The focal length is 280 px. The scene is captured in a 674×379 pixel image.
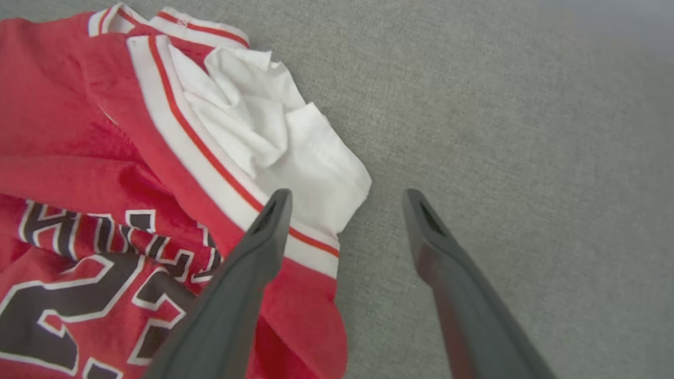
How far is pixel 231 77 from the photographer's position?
0.139 metres

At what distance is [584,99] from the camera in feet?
0.584

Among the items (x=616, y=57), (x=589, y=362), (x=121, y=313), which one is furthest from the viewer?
(x=616, y=57)

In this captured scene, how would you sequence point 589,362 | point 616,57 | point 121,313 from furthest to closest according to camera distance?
point 616,57 > point 589,362 > point 121,313

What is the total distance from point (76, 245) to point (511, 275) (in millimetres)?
234

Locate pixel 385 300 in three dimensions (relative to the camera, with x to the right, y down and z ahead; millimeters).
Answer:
(28, 63, 161)

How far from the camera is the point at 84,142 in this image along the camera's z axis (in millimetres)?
146

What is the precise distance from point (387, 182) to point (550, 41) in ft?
0.511

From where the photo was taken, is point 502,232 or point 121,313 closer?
point 121,313

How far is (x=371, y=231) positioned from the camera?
163 mm

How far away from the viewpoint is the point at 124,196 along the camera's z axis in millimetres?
131

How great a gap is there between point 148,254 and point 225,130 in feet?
0.251

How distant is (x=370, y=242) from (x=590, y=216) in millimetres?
142

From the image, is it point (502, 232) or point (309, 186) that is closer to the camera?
point (309, 186)

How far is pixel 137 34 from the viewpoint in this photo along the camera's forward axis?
0.462ft

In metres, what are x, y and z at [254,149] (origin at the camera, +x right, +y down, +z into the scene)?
(-0.038, -0.019, 0.131)

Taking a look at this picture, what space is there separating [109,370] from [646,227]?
31.5 centimetres

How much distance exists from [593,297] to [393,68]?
0.625 feet

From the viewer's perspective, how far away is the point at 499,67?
17.8 cm

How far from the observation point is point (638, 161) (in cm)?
17.5

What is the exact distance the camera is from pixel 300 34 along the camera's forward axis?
174 mm

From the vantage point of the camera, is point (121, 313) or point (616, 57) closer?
point (121, 313)

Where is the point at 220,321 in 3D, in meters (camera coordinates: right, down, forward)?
(-0.026, 0.029, 0.062)
